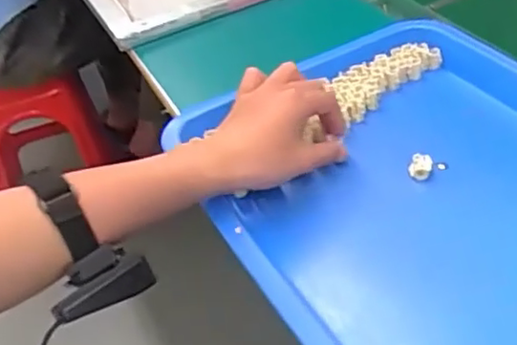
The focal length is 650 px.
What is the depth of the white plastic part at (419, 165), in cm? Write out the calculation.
Opposite edges: (419, 153), (419, 181)
Actual span ≈ 2.5 cm
Span in pixels = 181 - 153 = 28 px
Depth = focal length × actual span / span in pixels = 650 × 2.5 / 28 = 58.0 cm
